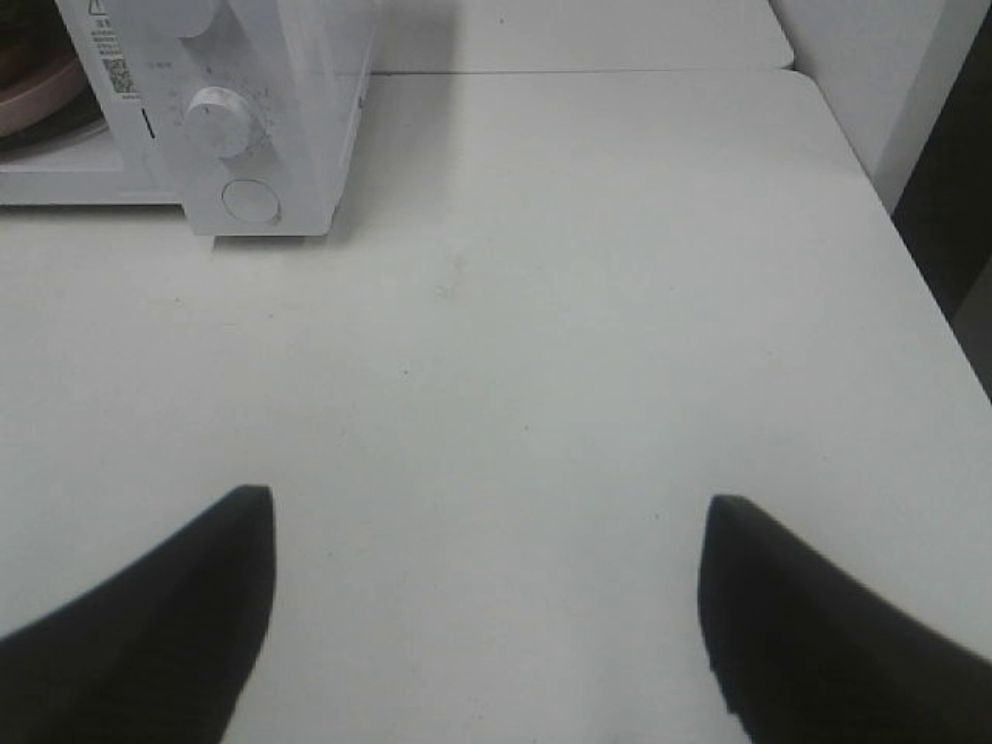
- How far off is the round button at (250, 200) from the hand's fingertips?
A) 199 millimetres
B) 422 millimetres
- B
